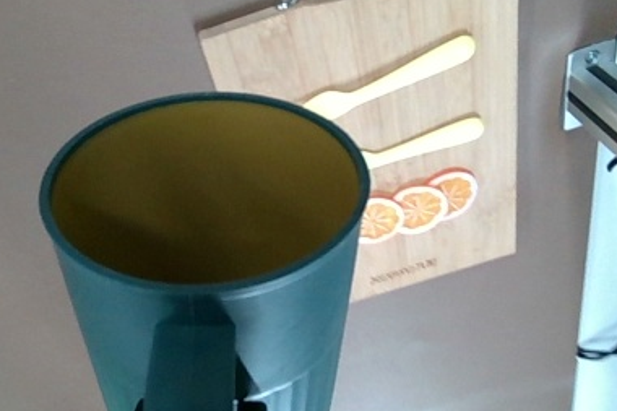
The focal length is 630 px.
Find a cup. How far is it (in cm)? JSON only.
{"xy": [203, 211], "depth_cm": 19.1}
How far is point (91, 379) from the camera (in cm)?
70.8
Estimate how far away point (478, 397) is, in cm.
84.8
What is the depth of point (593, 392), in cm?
89.0
